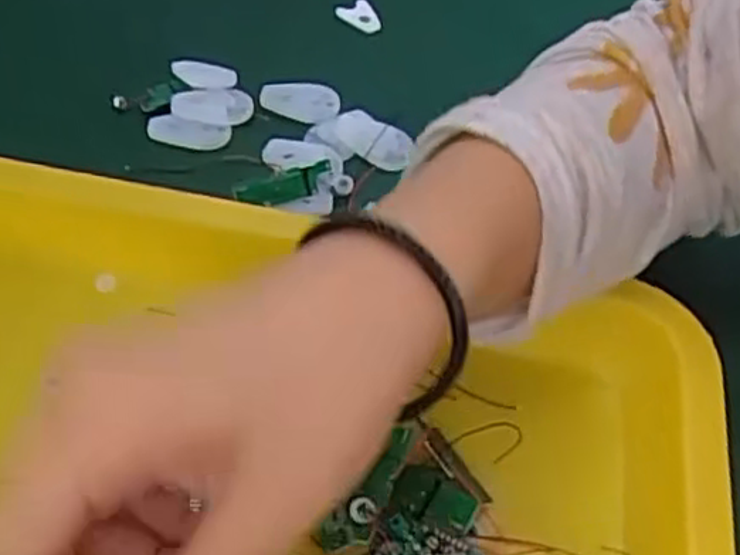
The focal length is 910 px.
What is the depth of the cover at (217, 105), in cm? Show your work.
Edge pixels: (169, 107), (254, 107)
True size ≈ 3.8 cm
Apparent size = 254 − 169 = 85 px
Distance = focal length × true size ÷ apparent size = 910 × 3.8 ÷ 85 = 40.7 cm
